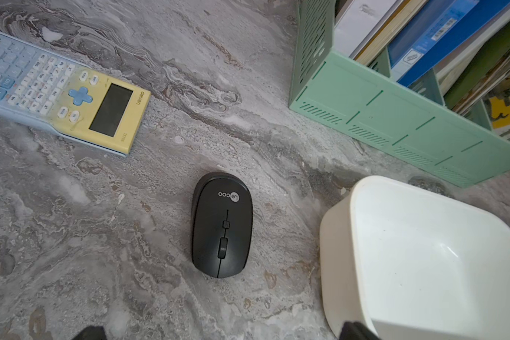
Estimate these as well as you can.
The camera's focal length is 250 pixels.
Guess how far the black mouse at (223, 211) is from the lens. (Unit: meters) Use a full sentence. The range from the camera to the black mouse at (223, 211) is 0.225 m.
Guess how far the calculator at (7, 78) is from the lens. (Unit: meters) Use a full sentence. The range from the camera to the calculator at (7, 78) is 0.225 m.
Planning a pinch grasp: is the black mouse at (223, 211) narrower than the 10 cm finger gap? Yes.
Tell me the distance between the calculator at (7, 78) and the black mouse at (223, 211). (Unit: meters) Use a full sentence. The actual distance between the calculator at (7, 78) and the black mouse at (223, 211) is close to 0.224 m.
